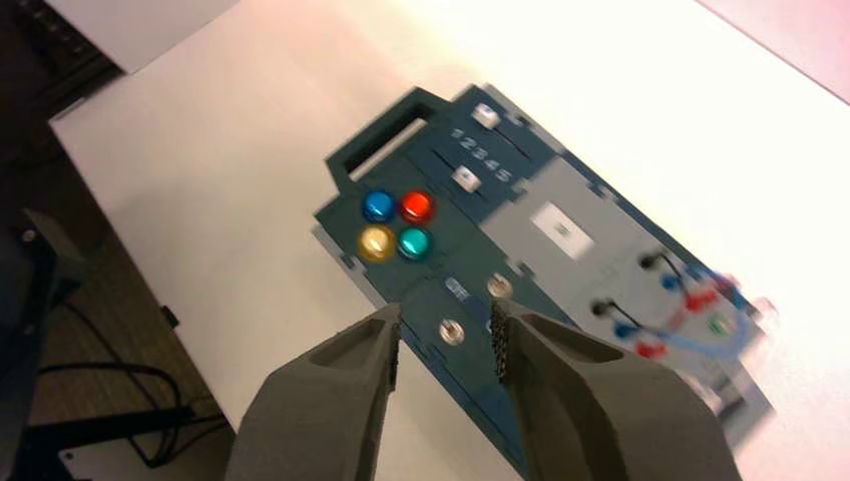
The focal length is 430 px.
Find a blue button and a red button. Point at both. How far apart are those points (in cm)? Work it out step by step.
Blue button: at (379, 202), depth ≈ 36.6 cm
Red button: at (417, 202), depth ≈ 36.3 cm
Offset in the image plane ≈ 3.3 cm
Depth offset = 36.6 − 36.3 = 0.3 cm
Distance = √(offset in the image plane² + depth offset²) = √(3.3² + 0.3²) = 3.3 cm
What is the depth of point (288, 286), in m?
0.456
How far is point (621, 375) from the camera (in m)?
0.082
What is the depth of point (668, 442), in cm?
7.0
